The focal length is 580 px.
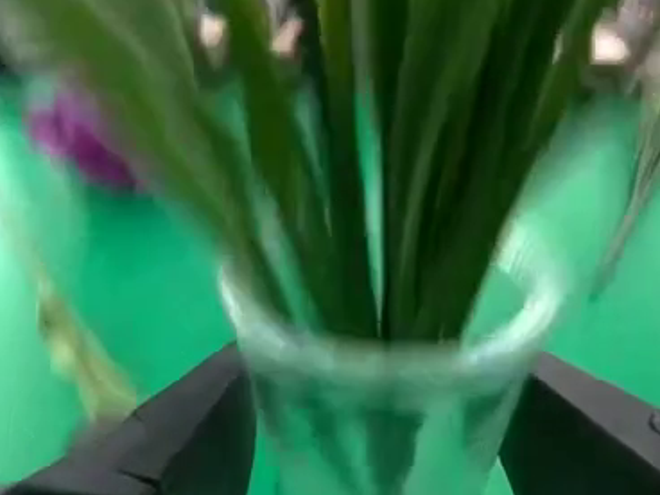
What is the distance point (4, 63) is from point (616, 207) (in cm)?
59.2

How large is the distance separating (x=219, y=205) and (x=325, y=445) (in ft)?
0.119

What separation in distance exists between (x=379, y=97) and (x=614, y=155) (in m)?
0.430

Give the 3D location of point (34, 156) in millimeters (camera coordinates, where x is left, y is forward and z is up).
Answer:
(231, 446, 71)

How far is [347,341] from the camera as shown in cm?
8.3

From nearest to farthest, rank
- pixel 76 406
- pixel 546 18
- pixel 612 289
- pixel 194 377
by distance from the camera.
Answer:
pixel 546 18 < pixel 194 377 < pixel 76 406 < pixel 612 289

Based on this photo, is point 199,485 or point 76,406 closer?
point 199,485

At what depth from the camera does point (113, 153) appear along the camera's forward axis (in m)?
0.372

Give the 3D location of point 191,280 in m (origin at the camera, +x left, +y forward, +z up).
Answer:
(0.077, 0.317, -0.018)

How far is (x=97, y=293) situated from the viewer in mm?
308

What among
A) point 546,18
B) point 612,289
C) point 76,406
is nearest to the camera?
point 546,18

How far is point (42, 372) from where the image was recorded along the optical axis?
260mm

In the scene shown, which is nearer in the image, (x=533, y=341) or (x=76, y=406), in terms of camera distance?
(x=533, y=341)

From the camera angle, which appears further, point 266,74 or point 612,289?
point 612,289

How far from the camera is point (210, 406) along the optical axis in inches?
2.94

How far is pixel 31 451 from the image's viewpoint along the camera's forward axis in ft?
0.734

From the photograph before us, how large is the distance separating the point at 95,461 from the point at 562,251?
1.062 ft

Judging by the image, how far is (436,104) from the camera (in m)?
0.068

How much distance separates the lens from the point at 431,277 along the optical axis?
0.078 metres

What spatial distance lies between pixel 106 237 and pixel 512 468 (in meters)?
0.311

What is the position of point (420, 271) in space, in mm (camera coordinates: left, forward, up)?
(-12, 78, -3)

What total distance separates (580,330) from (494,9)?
255 millimetres

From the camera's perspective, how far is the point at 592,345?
279 mm
